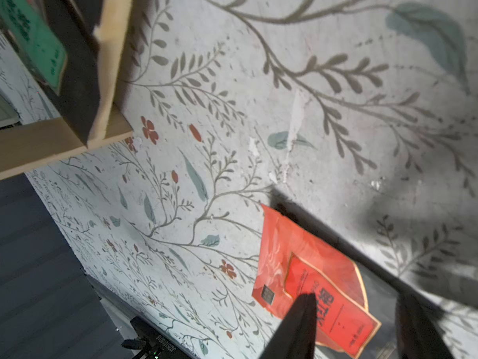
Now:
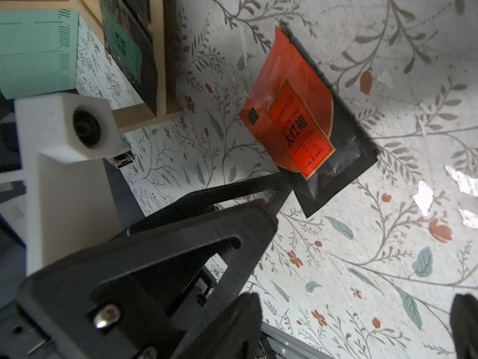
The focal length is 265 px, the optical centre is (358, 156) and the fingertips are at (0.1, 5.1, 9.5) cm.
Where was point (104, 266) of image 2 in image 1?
out of view
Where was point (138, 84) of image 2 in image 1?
[54, 93]
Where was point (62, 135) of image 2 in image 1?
out of view
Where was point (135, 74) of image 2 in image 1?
[47, 76]
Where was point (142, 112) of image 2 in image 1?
[60, 135]
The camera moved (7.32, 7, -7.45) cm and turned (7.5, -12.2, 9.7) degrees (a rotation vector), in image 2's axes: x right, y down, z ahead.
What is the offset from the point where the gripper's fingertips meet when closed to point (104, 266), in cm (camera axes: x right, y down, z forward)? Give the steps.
Same point in image 1: out of view, so can't triangulate
Estimated depth ≈ 10.1 cm
Right of the camera ≈ -9.7 cm
Down from the camera ≈ 3.9 cm
Offset = (right, down, depth) − fingertips = (-9.7, 3.9, 10.1) − (0.1, 5.1, 9.5) = (-9.8, -1.2, 0.6) cm
Between the fingers? no
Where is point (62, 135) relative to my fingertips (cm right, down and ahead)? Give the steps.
Same point in image 1: out of view, so can't triangulate
Estimated depth ≈ 13.0 cm
Right of the camera = (x − centre x) × depth / focal length = (62 − 358) × 13.0 / 265 = -14.5 cm
Down from the camera = (y − centre y) × depth / focal length = (135 − 156) × 13.0 / 265 = -1.0 cm
Offset = (right, down, depth) − fingertips = (-14.5, -1.0, 13.0) − (0.1, 5.1, 9.5) = (-14.6, -6.1, 3.5) cm
Between the fingers? no
